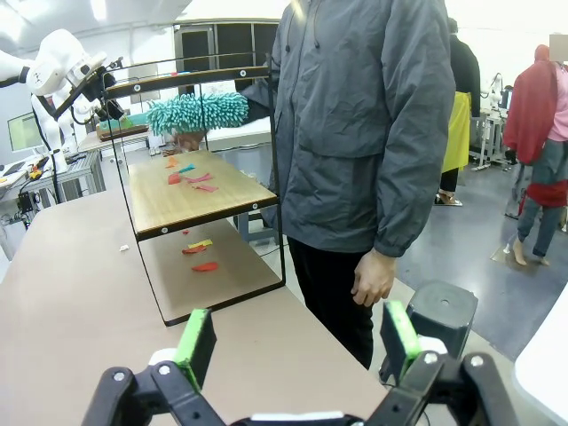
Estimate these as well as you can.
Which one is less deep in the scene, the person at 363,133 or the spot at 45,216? Looks like the person at 363,133.
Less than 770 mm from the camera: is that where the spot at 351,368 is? yes
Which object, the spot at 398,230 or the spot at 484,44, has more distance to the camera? The spot at 484,44 is the farther one.
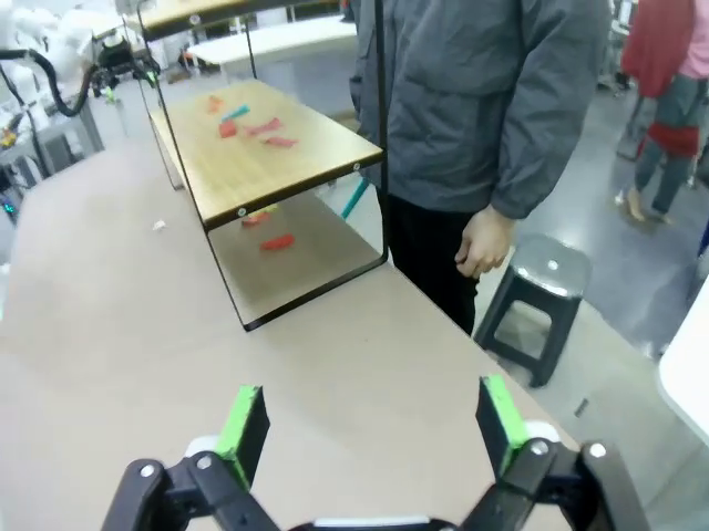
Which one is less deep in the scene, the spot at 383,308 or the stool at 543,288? Looks like the spot at 383,308.
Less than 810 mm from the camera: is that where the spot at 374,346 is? yes
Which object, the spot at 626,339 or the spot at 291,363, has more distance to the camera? The spot at 626,339 is the farther one.
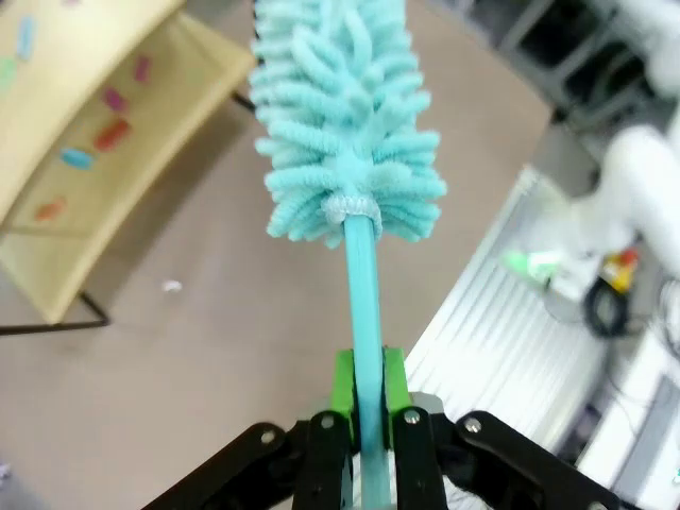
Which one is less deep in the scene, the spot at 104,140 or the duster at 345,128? Looks like the duster at 345,128.
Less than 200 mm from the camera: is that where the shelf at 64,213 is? no
